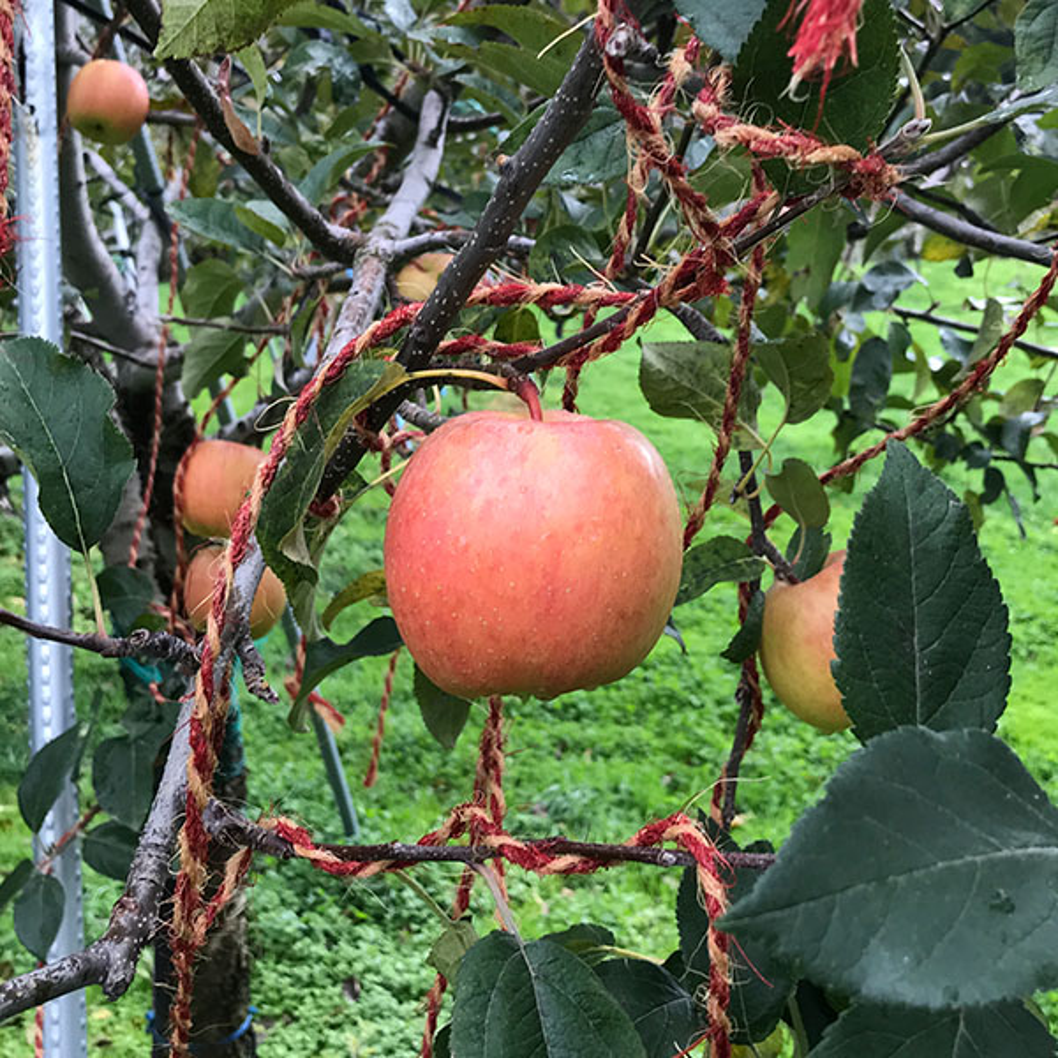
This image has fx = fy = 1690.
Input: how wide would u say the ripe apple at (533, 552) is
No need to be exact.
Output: roughly 0.09 m
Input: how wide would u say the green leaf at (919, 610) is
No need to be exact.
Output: roughly 0.04 m
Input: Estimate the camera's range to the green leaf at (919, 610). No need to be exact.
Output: Close to 0.44 m.
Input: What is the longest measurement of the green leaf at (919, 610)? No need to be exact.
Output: close to 0.07 m
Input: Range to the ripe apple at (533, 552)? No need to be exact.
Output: About 0.47 m.
